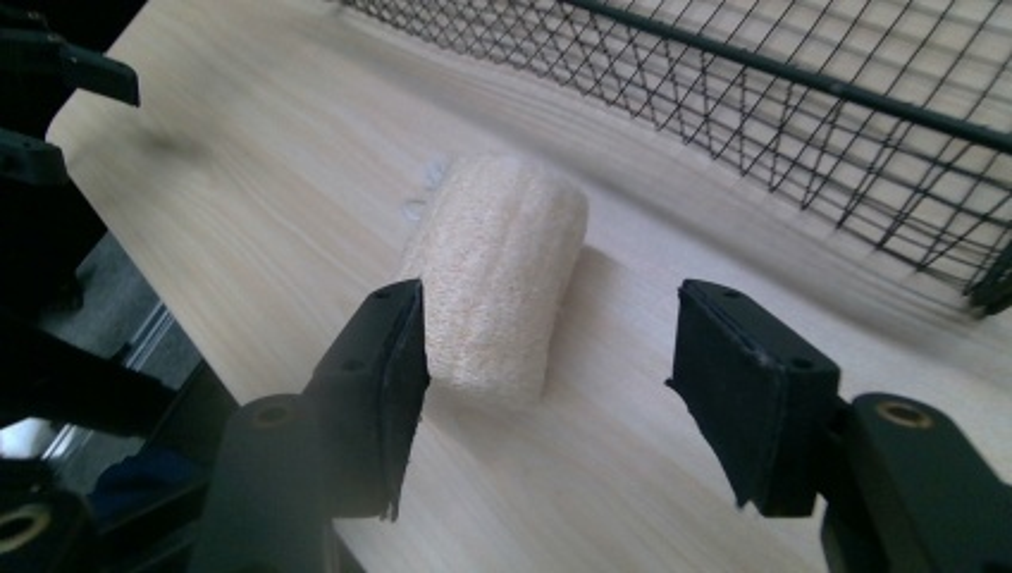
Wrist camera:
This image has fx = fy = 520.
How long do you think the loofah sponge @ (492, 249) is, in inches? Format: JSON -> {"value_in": 3.1}
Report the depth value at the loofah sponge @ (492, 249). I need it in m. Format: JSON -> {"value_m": 0.165}
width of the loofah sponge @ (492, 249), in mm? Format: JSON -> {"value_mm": 53}
